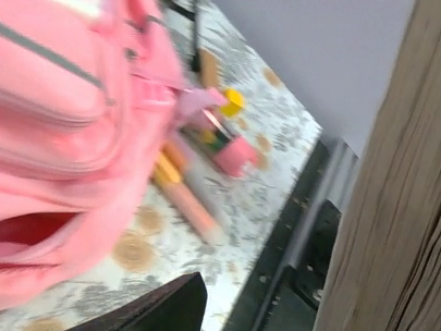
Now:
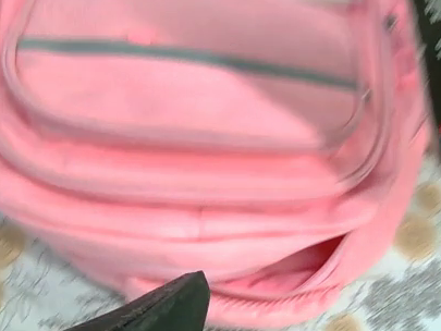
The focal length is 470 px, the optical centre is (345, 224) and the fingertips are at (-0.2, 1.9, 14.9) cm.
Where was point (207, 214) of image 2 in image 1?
out of view
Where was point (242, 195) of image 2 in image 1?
out of view
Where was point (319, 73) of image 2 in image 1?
[63, 57]
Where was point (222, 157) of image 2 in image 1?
out of view
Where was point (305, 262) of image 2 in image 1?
[22, 236]
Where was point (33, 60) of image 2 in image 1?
out of view
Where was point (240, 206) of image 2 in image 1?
out of view
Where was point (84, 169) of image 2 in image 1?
out of view
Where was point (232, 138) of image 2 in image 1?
out of view
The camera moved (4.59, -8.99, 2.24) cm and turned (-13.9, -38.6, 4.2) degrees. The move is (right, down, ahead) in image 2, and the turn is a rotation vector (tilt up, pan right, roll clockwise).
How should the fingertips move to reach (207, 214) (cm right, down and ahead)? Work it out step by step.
Match in image 1: out of view, so can't triangulate
Depth ≈ 27.8 cm
Right of the camera = (x - centre x) × depth / focal length = (207 - 345) × 27.8 / 470 = -8.2 cm
Down from the camera = (y - centre y) × depth / focal length = (214 - 224) × 27.8 / 470 = -0.6 cm
Offset = (right, down, depth) - fingertips = (-8.2, -0.6, 27.8) - (-0.2, 1.9, 14.9) = (-8.0, -2.5, 12.9) cm
Between the fingers? no
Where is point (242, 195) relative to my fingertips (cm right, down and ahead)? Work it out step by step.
Match in image 1: out of view, so can't triangulate
Depth ≈ 28.5 cm
Right of the camera = (x - centre x) × depth / focal length = (242 - 345) × 28.5 / 470 = -6.2 cm
Down from the camera = (y - centre y) × depth / focal length = (195 - 224) × 28.5 / 470 = -1.8 cm
Offset = (right, down, depth) - fingertips = (-6.2, -1.8, 28.5) - (-0.2, 1.9, 14.9) = (-6.0, -3.7, 13.6) cm
Between the fingers? no
